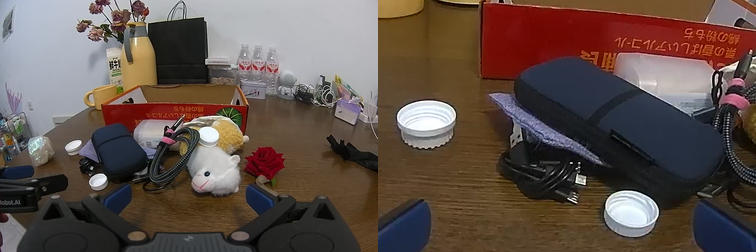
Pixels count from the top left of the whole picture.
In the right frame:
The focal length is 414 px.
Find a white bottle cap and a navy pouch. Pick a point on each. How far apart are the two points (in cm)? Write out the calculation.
White bottle cap: pixel (631, 212), depth ≈ 21.6 cm
Navy pouch: pixel (614, 126), depth ≈ 23.7 cm
Difference in the image plane ≈ 4.6 cm
Depth difference = 23.7 − 21.6 = 2.1 cm
Straight-line distance = √(difference in the image plane² + depth difference²) = √(4.6² + 2.1²) = 5.1 cm
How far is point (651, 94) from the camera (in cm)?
30.4
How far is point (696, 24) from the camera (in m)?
0.354
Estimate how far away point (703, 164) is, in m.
0.224
